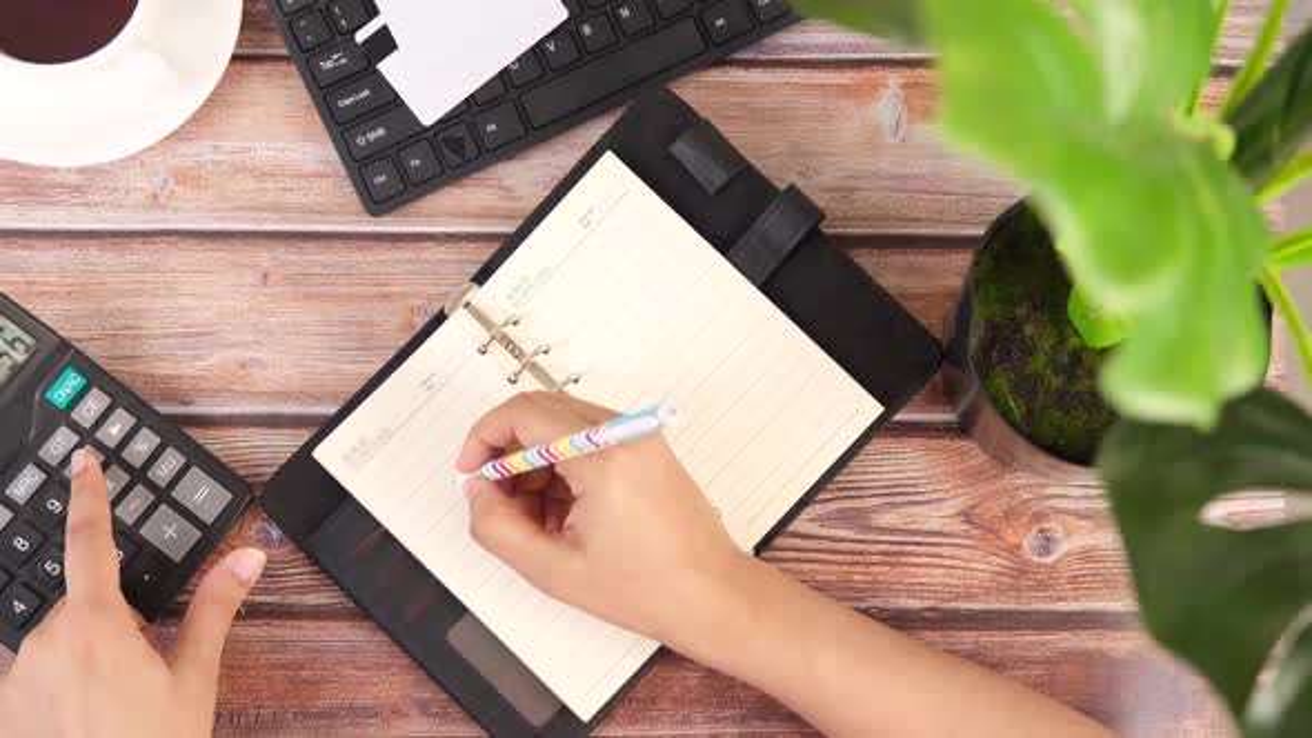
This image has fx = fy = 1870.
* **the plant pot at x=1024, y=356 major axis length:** 12 cm
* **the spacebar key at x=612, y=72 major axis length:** 9 cm
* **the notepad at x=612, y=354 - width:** 20 cm
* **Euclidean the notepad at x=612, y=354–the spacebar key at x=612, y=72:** 14 cm
